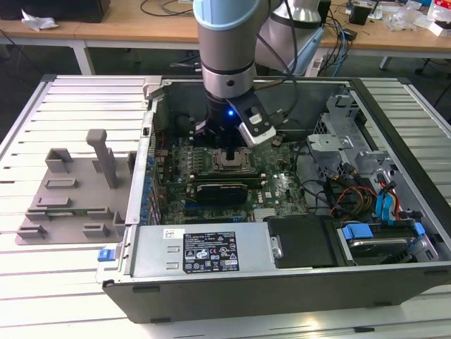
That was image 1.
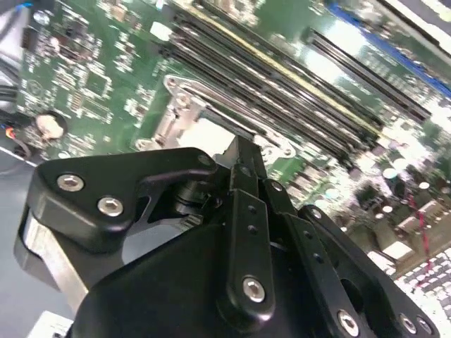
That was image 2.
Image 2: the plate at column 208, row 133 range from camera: 7.7 in
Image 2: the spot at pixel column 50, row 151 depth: 9.0 in
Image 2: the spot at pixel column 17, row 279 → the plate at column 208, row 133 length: 5.9 in
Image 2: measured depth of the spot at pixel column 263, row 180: 5.2 in
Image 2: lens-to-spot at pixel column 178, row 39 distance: 6.5 in
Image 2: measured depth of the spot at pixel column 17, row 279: 6.6 in
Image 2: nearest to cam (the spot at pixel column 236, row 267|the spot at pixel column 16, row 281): The spot at pixel column 236, row 267
